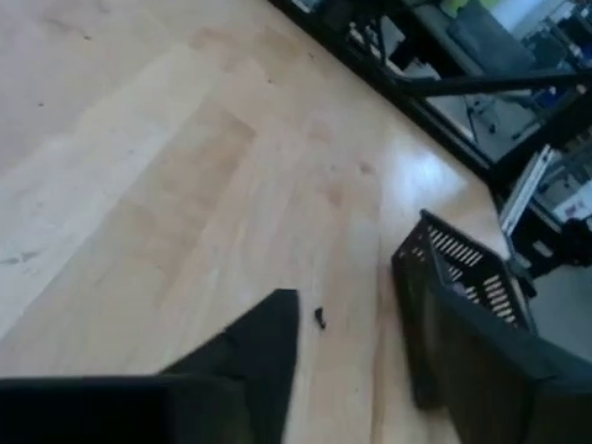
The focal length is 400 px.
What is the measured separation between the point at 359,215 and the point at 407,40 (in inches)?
26.69

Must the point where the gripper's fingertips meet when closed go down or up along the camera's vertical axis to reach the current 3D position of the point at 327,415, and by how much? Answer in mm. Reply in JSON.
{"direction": "down", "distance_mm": 89}

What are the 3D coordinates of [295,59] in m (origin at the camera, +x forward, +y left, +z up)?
(0.479, 0.000, 0.193)

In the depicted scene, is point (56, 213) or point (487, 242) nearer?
point (56, 213)

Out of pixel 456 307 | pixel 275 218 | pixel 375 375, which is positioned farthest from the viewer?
pixel 275 218

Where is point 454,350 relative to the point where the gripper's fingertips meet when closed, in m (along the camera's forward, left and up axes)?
(-0.027, -0.016, -0.007)

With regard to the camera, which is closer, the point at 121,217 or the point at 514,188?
the point at 121,217

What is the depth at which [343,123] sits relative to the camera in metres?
0.457

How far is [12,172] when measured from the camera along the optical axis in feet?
0.665

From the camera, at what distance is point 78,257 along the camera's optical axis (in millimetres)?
197

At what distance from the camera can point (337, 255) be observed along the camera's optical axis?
1.025 ft

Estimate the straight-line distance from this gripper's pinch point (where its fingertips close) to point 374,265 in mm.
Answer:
230

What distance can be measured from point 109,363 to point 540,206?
0.743 metres

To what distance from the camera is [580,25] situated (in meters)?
3.657

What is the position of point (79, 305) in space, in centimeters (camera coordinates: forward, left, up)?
(18.5, 9.7, -3.7)

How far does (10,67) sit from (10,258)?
0.412 feet

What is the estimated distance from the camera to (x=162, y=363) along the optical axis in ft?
0.623

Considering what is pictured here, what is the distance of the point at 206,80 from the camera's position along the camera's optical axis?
345 mm

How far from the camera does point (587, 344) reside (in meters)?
2.582

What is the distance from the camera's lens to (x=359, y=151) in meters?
0.441

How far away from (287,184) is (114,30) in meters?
0.175

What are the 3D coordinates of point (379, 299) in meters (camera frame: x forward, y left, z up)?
(0.311, -0.066, -0.061)

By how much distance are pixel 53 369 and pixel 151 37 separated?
27.1 cm

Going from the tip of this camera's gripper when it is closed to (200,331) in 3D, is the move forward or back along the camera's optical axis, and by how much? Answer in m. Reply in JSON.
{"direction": "forward", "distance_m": 0.102}

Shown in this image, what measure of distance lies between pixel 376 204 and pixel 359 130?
11.9 cm

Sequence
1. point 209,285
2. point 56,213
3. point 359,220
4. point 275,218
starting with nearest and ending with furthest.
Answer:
point 56,213 → point 209,285 → point 275,218 → point 359,220

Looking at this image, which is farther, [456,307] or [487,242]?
[487,242]
